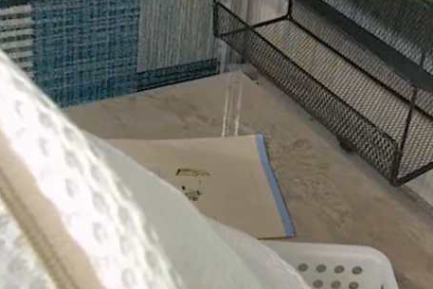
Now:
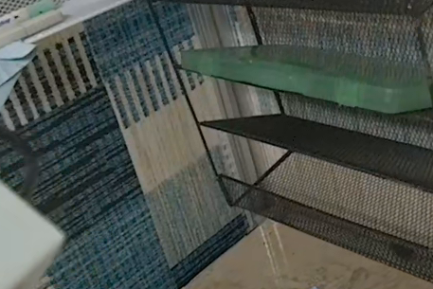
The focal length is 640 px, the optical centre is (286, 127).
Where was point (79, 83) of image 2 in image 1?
out of view
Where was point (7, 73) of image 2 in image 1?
out of view
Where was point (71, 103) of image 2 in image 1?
out of view
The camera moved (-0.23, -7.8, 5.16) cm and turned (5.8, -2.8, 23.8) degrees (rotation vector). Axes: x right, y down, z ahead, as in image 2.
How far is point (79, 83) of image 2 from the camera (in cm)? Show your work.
Same point in image 1: out of view, so can't triangulate
Depth by eye ≈ 71.7 cm
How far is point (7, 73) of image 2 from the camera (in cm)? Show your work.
Same point in image 1: out of view, so can't triangulate
Depth by eye ≈ 55.0 cm
